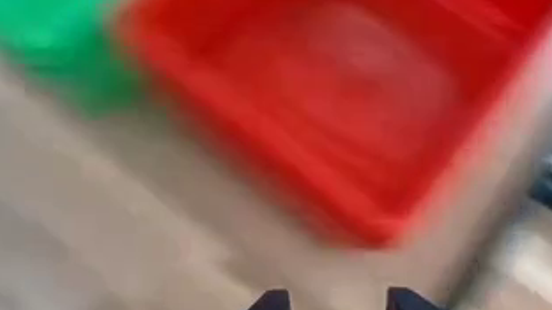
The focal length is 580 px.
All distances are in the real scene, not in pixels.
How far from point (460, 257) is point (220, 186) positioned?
0.175 metres

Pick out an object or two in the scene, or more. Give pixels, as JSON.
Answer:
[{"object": "red basket", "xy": [368, 55]}]

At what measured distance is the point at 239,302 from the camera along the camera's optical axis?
1.189 ft

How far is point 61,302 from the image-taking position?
34.9 centimetres

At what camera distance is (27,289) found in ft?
1.150

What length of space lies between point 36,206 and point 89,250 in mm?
47

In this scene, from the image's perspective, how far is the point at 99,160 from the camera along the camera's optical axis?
0.396m

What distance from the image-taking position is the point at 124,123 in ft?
1.347

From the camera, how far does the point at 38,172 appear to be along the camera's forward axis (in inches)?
15.22

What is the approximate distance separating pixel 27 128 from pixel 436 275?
11.76 inches

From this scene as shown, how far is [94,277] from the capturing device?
359 millimetres

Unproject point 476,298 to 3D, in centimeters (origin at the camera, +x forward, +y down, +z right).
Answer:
(38.1, 9.8, 13.8)

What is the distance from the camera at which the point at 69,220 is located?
374 millimetres

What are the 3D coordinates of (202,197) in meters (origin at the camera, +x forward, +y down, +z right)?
(0.392, 0.030, -0.050)

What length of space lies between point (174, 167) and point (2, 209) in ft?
0.373
